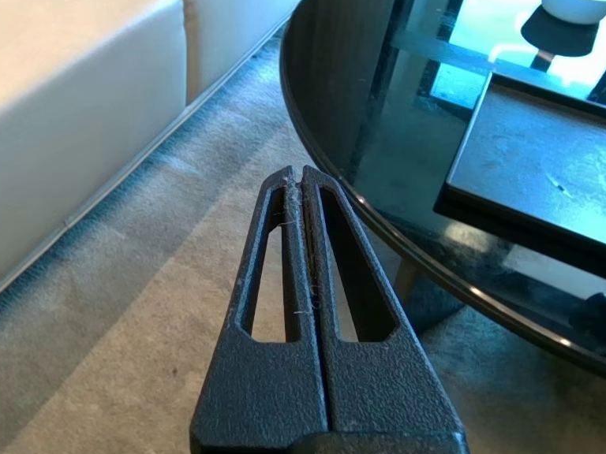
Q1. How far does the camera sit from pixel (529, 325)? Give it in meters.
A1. Roughly 0.47 m.

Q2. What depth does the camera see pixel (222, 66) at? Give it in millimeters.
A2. Roughly 1171 mm.

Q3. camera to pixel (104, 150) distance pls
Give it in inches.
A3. Roughly 34 in.

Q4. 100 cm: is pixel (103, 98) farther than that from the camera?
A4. No.

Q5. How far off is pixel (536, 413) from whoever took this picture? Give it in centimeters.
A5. Roughly 89 cm.

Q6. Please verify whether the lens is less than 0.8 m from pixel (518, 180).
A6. Yes.

